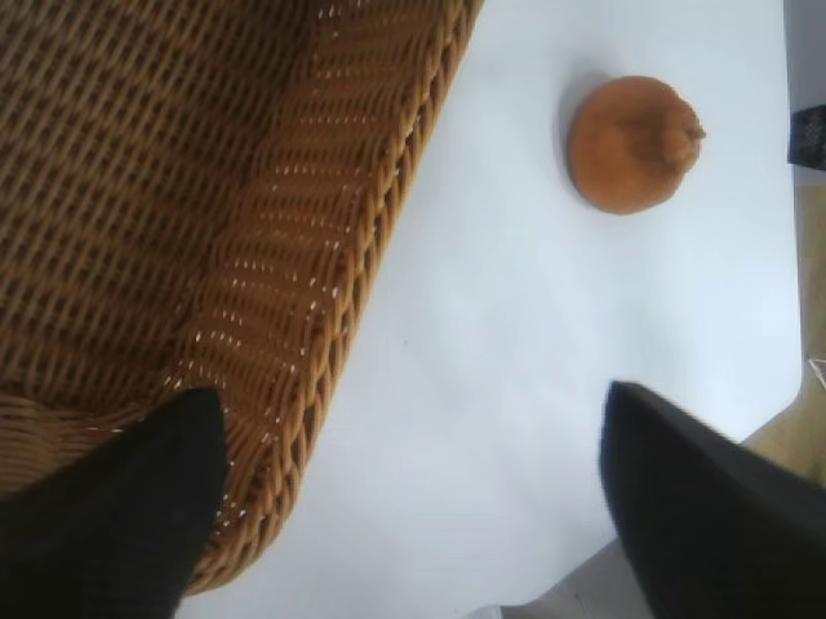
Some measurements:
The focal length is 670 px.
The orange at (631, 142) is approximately eighty-one millimetres in width.
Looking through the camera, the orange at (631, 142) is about four hundred nineteen millimetres away.
